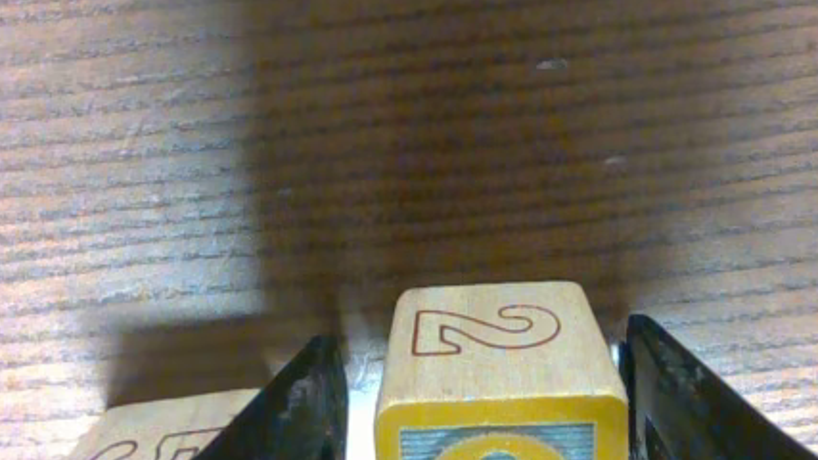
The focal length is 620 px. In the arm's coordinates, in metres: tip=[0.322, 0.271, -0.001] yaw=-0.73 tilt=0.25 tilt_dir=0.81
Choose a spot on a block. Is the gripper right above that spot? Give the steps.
Block: at (502, 403)
Spot straight below the gripper: (467, 382)
Offset right in the image ≈ 0.005 m
Offset up in the image ≈ 0.008 m (measured in the arm's xy plane; from this camera angle, the point appears below the landing spot)
Image right, in the arm's axes = (cos(yaw), sin(yaw)) = (cos(-0.73), sin(-0.73)) = (0.745, -0.667)
Image up, in the arm's axes = (-sin(yaw), cos(yaw)) = (0.667, 0.745)
Move = offset right · image right + offset up · image up = 0.005 · (0.745, -0.667) + 0.008 · (0.667, 0.745) = (0.009, 0.003) m
New position = tip + move = (0.322, 0.271) + (0.009, 0.003) = (0.331, 0.274) m
Length of the move = √(0.009² + 0.003²) = 0.009 m
Lined up (within 0.02 m)? 0.009 < 0.02, so yes
